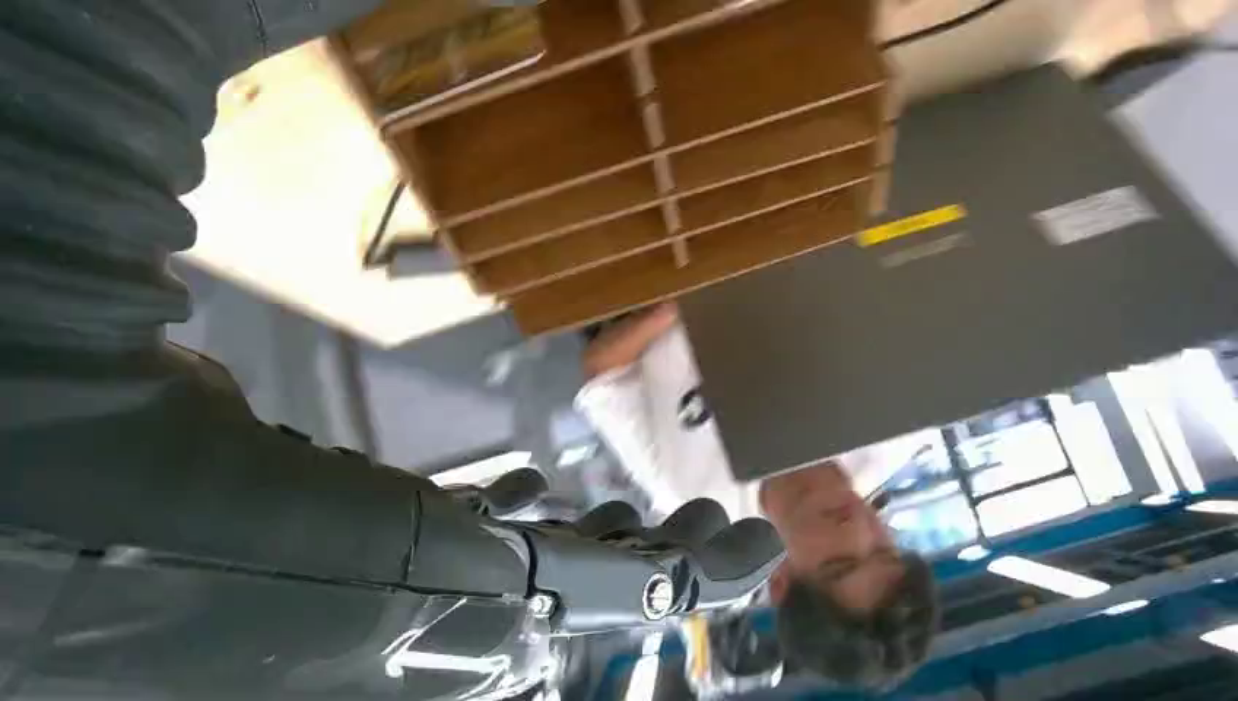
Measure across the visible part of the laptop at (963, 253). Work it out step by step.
Actual span ≈ 34.6 cm
Edges: (691, 336), (1172, 191)
Apparent span = √((1172 − 691)² + (336 − 191)²) = 502 px
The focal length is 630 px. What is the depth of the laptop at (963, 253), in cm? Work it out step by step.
Depth = focal length × actual span ÷ apparent span = 630 × 34.6 ÷ 502 = 43.4 cm
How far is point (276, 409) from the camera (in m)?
1.381
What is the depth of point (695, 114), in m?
0.275
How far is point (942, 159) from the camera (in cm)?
47.5
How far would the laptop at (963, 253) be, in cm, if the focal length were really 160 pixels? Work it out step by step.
Depth = focal length × actual span ÷ apparent span = 160 × 34.6 ÷ 502 = 11.0 cm
